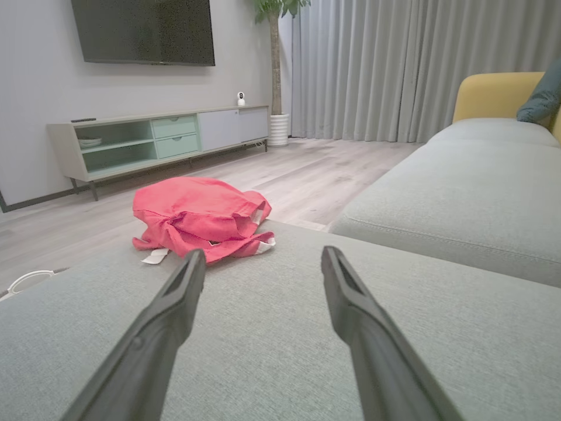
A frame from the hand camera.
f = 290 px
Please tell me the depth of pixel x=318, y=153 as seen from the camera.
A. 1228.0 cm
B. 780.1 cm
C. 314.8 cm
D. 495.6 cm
C.
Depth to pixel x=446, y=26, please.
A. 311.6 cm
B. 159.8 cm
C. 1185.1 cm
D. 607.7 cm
A.
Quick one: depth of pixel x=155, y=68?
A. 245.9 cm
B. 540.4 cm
A.
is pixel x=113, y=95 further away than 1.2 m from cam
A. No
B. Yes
B.
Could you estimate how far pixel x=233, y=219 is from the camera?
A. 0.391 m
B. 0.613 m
A.
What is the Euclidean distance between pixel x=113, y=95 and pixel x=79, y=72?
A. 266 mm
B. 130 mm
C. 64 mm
A.
